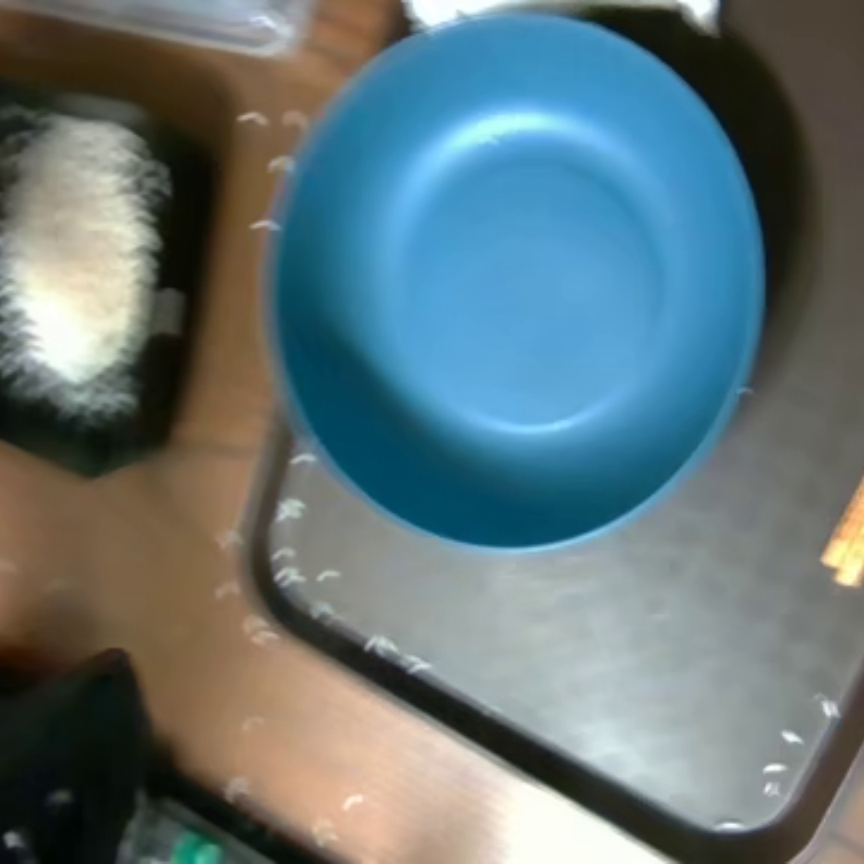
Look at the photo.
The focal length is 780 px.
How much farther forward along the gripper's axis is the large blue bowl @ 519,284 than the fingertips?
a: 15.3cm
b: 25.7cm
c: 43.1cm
b: 25.7cm
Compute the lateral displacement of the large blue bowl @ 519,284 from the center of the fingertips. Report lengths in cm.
0.3cm to the right
